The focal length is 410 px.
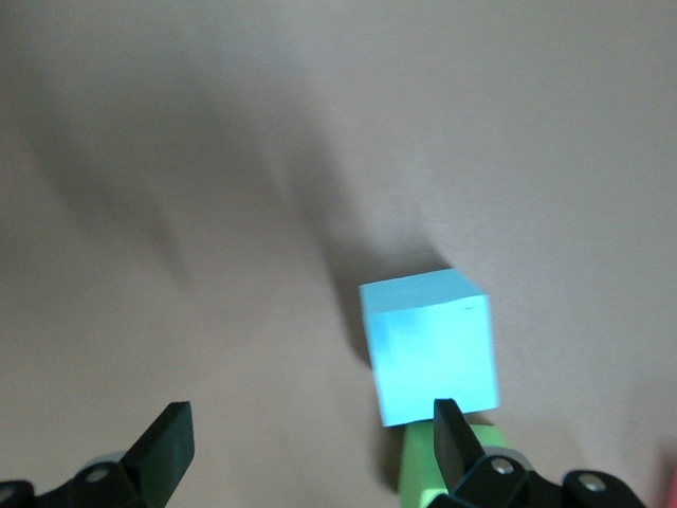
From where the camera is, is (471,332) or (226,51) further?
(226,51)

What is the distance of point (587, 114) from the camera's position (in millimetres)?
232

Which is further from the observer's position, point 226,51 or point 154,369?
point 154,369

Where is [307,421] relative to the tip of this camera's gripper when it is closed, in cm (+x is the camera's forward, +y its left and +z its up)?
(10.5, 1.1, -5.0)

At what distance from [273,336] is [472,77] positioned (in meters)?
0.192

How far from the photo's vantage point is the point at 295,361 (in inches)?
10.27

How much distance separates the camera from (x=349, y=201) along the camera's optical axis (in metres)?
0.241

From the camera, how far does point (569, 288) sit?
0.252 m

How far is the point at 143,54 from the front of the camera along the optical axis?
0.225 m

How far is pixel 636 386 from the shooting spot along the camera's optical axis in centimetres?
26.6

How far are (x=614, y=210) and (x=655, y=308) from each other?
71mm

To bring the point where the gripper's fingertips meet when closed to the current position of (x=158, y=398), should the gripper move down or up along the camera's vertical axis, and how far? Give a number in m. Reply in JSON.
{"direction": "down", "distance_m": 0.033}

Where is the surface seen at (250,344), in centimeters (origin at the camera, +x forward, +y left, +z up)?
(25.8, 5.7, -5.6)

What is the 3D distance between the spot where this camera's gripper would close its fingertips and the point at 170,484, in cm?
5.7

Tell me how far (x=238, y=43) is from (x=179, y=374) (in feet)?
0.663

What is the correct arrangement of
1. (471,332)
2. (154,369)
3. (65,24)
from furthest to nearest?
(154,369) → (65,24) → (471,332)

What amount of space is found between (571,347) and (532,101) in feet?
0.507

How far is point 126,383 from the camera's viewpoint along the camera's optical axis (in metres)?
0.263

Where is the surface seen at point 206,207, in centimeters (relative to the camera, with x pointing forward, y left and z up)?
(24.2, 7.9, 2.8)

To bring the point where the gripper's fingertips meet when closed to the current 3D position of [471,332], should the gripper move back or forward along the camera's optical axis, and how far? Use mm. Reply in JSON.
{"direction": "forward", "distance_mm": 29}

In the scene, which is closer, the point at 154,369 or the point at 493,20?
the point at 493,20

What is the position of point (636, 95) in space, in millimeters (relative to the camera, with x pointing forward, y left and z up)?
(230, -168, 91)

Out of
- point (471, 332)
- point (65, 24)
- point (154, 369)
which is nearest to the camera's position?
point (471, 332)

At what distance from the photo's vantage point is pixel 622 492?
0.092 m

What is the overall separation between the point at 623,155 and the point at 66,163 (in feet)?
1.067

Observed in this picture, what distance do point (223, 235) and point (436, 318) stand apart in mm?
133

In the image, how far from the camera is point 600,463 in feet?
0.906
